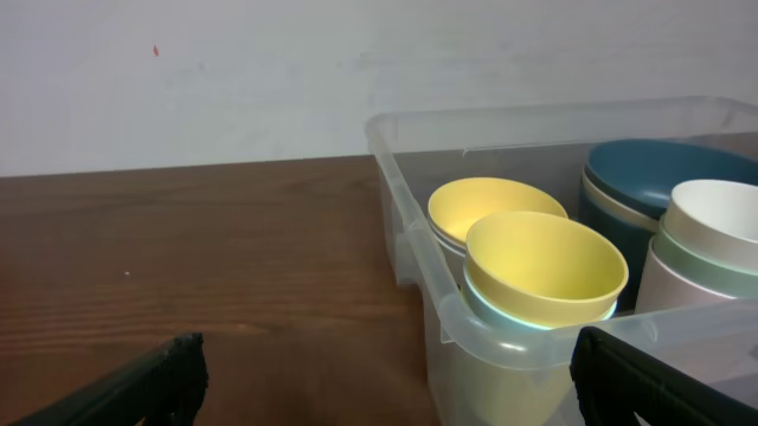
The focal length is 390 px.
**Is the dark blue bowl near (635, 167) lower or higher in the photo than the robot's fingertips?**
In the photo, the dark blue bowl near (635, 167) appears higher than the robot's fingertips.

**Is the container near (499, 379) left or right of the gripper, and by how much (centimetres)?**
Just about 5.5 cm to the right.

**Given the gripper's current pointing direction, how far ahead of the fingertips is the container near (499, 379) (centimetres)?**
5.5 cm more.

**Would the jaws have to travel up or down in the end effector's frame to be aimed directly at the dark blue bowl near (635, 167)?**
It's down.

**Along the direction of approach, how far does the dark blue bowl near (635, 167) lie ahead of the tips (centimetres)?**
About 31.4 cm.

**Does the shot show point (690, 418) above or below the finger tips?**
In the shot, point (690, 418) is below the finger tips.

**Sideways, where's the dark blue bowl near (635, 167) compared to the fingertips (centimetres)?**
Looks like 26.8 cm to the right.

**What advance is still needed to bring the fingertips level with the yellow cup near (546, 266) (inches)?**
About 4.5 in along the axis.

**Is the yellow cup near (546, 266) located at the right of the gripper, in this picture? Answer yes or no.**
Yes.

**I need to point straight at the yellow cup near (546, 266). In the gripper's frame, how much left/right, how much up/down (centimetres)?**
It's 9.5 cm to the right and 5.1 cm down.

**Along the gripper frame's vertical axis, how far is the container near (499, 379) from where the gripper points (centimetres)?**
The TCP, moving up or down in gripper coordinates to center on the container near (499, 379), needs to go 7.4 cm down.

